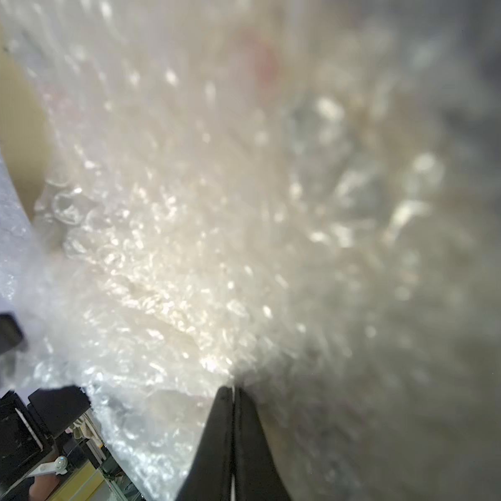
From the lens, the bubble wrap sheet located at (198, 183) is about 6 cm away.
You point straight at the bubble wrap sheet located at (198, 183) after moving 1 cm to the left and 7 cm up.
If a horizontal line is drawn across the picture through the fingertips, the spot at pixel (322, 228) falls above it.
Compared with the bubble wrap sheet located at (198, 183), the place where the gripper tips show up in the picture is lower.
